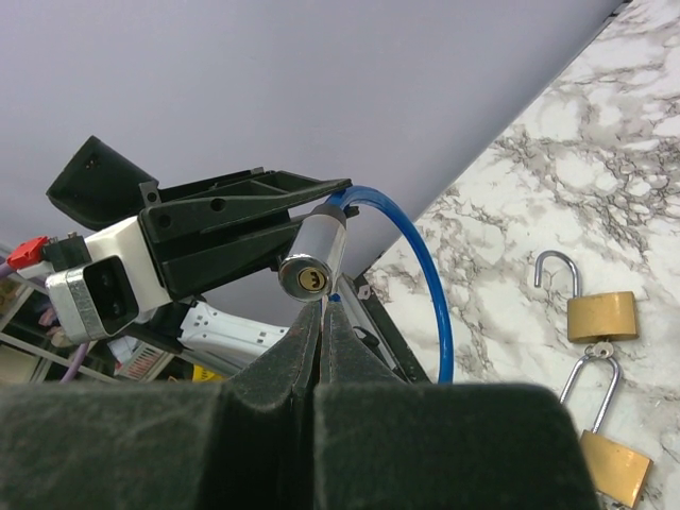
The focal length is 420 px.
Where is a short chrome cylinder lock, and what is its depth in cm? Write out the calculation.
Pixel: (310, 268)
Opposite edges: (292, 245), (341, 261)
Size in the image = sqrt((341 - 292)**2 + (261 - 245)**2) = 52 px
Real size ~ 2.2 cm
Distance = focal length * real size / size in the image = 420 * 2.2 / 52 = 17.8 cm
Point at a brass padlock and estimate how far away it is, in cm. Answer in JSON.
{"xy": [600, 316], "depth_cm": 44.0}
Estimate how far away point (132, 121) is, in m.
0.621
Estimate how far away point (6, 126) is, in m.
0.576
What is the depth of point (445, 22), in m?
0.690
